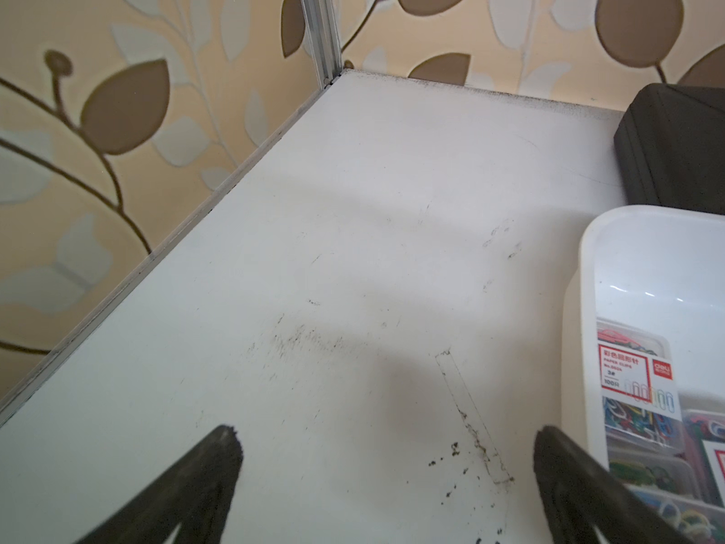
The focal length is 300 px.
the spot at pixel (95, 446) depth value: 22.8 centimetres
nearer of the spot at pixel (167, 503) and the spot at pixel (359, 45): the spot at pixel (167, 503)
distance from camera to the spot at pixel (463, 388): 21.1 centimetres
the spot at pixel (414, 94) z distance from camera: 44.3 centimetres
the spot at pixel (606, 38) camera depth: 34.9 centimetres
